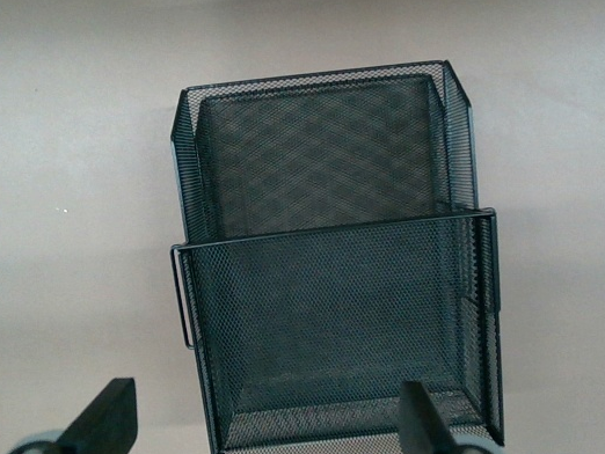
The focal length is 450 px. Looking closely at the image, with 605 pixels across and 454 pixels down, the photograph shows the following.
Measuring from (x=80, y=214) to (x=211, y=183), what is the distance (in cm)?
15.4

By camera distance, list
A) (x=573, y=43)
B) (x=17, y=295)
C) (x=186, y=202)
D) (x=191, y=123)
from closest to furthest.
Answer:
1. (x=186, y=202)
2. (x=191, y=123)
3. (x=573, y=43)
4. (x=17, y=295)

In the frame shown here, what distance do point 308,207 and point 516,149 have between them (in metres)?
0.235

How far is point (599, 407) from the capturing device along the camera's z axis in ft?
1.736

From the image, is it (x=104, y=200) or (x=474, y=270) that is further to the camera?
(x=104, y=200)

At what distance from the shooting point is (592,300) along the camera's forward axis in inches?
20.13

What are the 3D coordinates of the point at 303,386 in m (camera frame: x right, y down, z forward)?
(0.001, 0.179, 0.502)

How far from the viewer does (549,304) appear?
512mm

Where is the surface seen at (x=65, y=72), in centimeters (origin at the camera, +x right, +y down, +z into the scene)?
(-25.4, -16.6, 47.7)

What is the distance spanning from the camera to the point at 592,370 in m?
0.523

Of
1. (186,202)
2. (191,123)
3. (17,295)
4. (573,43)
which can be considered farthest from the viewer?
(17,295)

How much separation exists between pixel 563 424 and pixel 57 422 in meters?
0.607

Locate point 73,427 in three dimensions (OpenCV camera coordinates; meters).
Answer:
(-0.061, 0.053, 0.117)

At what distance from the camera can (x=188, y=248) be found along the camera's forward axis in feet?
1.159

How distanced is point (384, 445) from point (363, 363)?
0.396ft

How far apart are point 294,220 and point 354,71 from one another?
0.168 meters

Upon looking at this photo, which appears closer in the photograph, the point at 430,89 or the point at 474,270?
the point at 474,270

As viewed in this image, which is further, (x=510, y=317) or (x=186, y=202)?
(x=510, y=317)

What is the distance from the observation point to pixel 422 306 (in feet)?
1.613

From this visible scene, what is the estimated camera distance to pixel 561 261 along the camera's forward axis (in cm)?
50.5

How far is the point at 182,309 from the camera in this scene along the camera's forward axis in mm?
384

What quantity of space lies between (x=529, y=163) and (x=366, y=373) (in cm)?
29.3

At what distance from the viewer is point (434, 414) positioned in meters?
0.124
